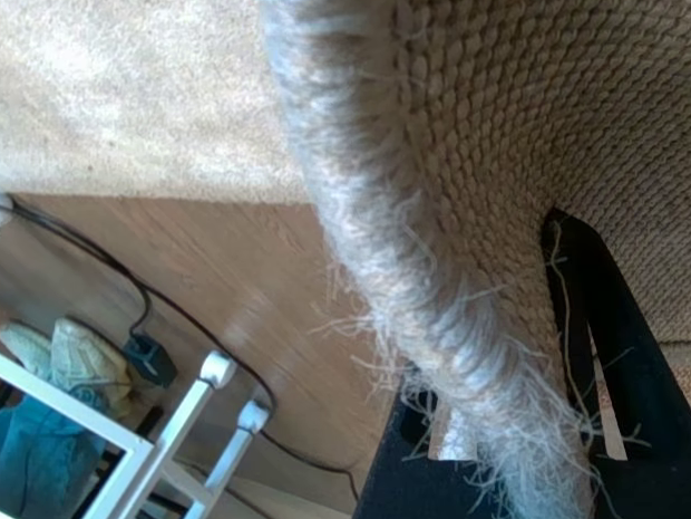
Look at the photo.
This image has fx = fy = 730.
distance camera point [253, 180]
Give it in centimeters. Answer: 57.9 centimeters
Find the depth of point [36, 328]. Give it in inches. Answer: 57.7 inches
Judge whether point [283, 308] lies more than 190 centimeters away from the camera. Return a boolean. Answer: false
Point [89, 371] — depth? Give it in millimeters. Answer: 1318 millimeters
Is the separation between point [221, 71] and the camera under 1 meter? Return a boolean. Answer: true
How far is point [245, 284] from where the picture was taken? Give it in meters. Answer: 0.799 meters
